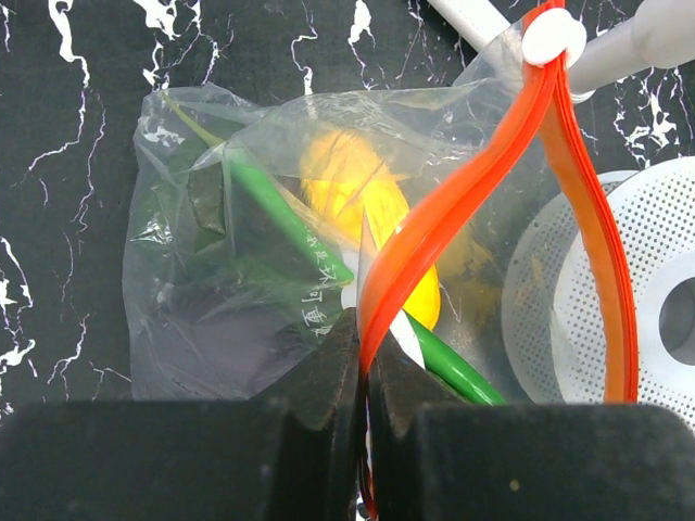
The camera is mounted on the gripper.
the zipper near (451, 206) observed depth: 106 millimetres.
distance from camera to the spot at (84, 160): 288 millimetres.
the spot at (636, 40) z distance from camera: 204 millimetres.
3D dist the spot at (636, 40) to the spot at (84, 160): 303 millimetres.
